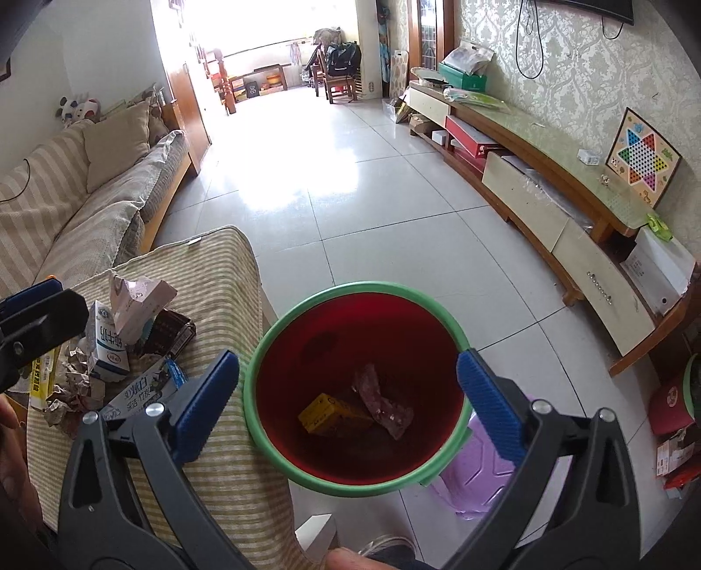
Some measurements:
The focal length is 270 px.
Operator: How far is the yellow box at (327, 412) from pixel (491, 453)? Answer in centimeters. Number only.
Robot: 30.3
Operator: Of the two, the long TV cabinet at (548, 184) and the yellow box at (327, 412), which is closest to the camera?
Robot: yellow box
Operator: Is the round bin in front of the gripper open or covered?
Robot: Open
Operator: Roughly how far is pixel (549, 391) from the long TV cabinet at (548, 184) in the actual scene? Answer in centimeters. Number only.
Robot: 71.6
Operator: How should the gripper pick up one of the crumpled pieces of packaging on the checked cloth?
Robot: Close the jaws gently around one piece and lift it straight up so the others stay in place.
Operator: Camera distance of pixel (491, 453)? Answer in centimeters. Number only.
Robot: 34.4
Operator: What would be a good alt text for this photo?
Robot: A gripper with blue pads in a bright, tiled living room with a sofa and a long cabinet.
